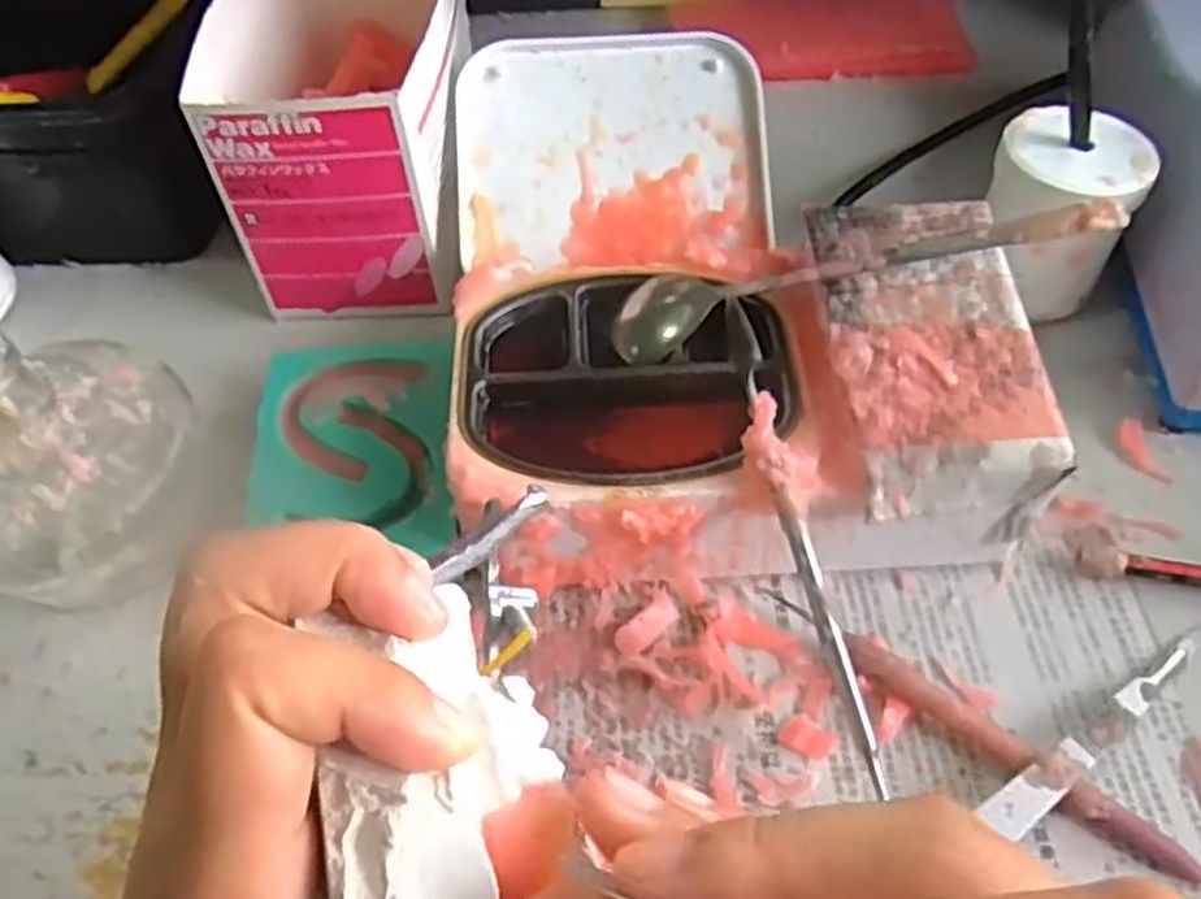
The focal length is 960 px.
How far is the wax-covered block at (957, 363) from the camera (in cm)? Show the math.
Edge pixels: (941, 203), (941, 564)
Actual span parallel to the image plane ~ 12.7 cm
Span in pixels = 564 - 203 = 361 px
Distance = focal length * actual span / span in pixels = 960 * 12.7 / 361 = 33.8 cm
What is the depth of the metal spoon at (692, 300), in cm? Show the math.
Edge pixels: (612, 346), (1116, 201)
Actual span parallel to the image plane ~ 18.1 cm
Span in pixels = sqrt((1116 - 612)**2 + (346 - 201)**2) = 524 px
Distance = focal length * actual span / span in pixels = 960 * 18.1 / 524 = 33.2 cm
